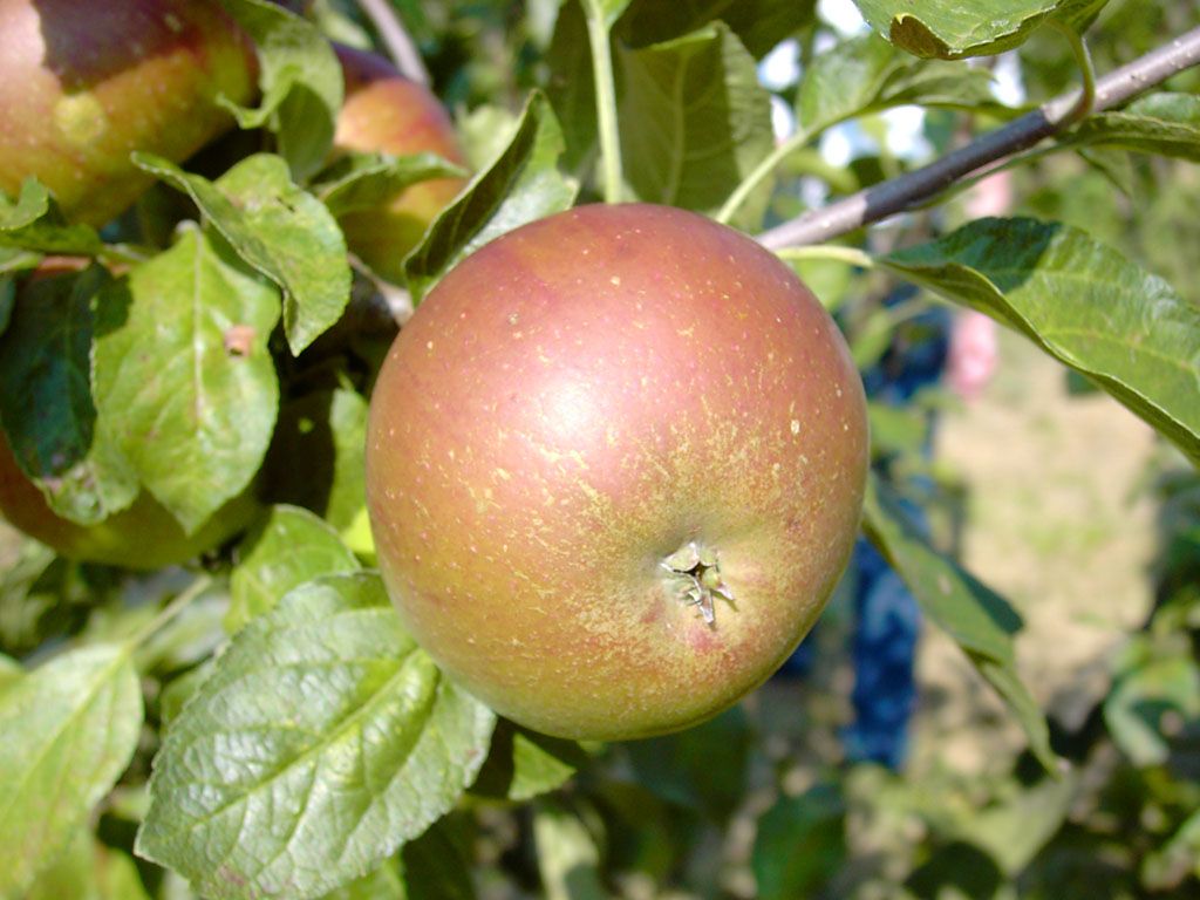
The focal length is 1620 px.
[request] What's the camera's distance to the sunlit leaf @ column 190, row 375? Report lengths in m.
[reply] I'd estimate 0.252 meters.
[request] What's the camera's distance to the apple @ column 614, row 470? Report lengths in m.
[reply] I'd estimate 0.229 meters.
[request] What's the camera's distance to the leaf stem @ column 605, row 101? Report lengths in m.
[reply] I'd estimate 0.265 meters.
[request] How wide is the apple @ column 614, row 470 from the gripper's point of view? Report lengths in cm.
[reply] My estimate is 7.8 centimeters.
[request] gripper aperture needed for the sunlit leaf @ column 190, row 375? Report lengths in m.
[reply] Looks like 0.028 meters.
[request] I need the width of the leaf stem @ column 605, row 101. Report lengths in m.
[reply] Something like 0.003 meters.
